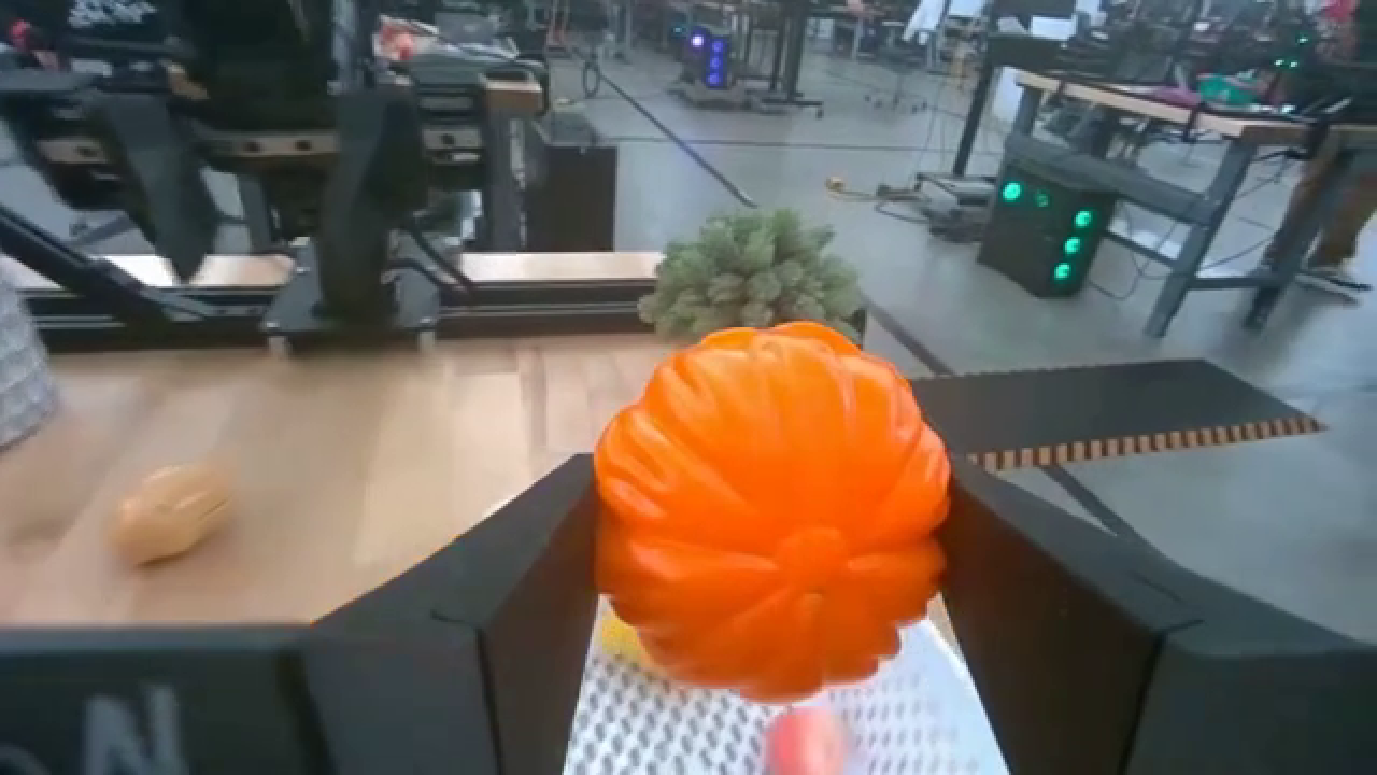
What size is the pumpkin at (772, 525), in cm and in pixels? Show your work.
Real size ≈ 5.2 cm
Edges: (769, 330), (776, 701)
Size in the image = √((776 - 769)² + (701 - 330)²) = 371 px
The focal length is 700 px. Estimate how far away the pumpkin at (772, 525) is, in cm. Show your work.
Depth = focal length · real size / size in the image = 700 · 5.2 / 371 = 9.8 cm
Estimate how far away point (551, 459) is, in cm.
45.0
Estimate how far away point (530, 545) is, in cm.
7.3
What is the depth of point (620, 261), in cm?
73.0
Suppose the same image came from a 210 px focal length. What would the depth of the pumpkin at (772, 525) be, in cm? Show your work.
Depth = focal length · real size / size in the image = 210 · 5.2 / 371 = 2.9 cm
